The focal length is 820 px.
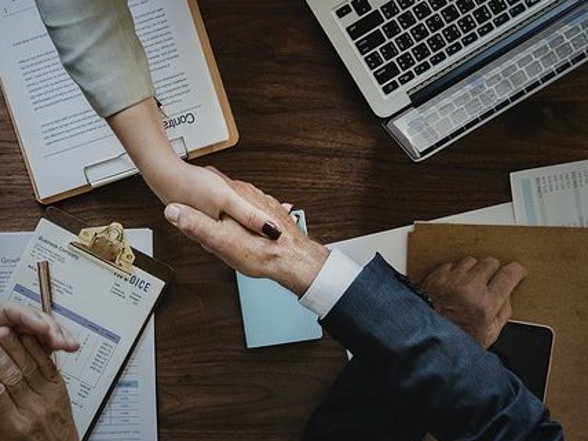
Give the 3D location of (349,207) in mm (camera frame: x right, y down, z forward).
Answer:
(82, -20, 1237)

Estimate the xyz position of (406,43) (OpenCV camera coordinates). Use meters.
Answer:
(0.16, -0.25, 1.18)

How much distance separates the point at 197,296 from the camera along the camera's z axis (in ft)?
4.04

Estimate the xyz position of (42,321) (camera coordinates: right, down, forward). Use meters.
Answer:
(-0.33, 0.13, 1.06)

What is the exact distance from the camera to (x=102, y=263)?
123cm

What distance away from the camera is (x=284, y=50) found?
1.23 metres

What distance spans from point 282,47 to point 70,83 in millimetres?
321

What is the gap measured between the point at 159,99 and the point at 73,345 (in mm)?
381

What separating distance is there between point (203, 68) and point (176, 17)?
0.28 ft

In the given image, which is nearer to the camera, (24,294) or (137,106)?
(137,106)

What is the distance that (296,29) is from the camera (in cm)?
122

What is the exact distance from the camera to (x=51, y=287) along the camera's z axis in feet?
4.02

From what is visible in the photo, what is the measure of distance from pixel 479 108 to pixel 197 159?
1.37ft

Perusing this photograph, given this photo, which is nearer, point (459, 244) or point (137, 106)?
point (137, 106)

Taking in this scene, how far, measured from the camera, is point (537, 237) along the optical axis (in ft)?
4.03

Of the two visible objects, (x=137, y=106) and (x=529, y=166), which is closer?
(x=137, y=106)

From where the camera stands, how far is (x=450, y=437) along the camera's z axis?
1046 millimetres

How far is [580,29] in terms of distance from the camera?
119 cm

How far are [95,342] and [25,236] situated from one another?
7.6 inches

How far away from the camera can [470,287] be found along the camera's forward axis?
1.21 meters

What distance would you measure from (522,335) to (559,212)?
19 centimetres
